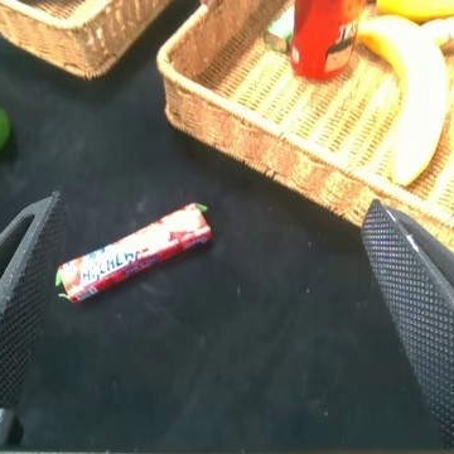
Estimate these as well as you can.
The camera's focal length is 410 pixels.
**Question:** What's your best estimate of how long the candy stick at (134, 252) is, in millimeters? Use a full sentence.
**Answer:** The true length of the candy stick at (134, 252), not its pixel size, is 126 mm.

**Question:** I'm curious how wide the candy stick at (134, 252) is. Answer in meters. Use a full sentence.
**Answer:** A gripper closing on the candy stick at (134, 252) needs an opening of about 0.031 m.

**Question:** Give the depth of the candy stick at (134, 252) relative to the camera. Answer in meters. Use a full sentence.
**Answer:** The candy stick at (134, 252) lies at roughly 0.331 m from the camera.

